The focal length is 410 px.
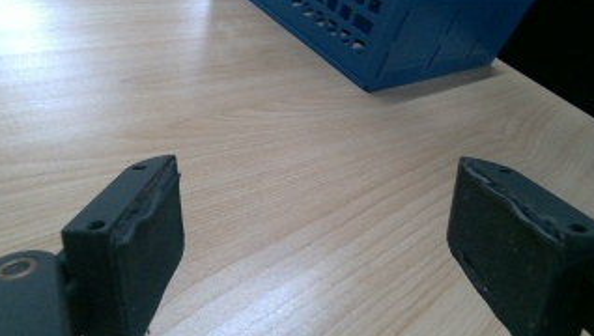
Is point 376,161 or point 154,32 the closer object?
point 376,161

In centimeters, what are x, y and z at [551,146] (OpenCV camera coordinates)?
(24.8, -2.1, 39.7)

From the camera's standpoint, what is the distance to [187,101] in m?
0.282

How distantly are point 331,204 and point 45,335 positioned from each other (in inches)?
7.91

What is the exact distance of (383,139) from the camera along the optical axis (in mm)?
319

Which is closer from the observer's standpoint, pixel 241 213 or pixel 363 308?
pixel 363 308

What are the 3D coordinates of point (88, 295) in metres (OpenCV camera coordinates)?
(-0.037, 0.023, 0.070)

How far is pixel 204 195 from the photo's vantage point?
8.76 inches

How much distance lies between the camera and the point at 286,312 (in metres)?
0.183

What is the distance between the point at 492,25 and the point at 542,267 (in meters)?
0.439

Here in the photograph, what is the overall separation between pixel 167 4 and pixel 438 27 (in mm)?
250

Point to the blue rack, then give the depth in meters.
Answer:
[381,12], 0.336 meters

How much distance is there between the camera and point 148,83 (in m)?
0.285

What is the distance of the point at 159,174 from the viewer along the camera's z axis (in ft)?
0.303

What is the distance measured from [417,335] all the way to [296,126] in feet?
0.538

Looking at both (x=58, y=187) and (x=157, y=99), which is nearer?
(x=58, y=187)

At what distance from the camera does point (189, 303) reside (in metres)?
0.174

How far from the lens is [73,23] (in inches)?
12.40
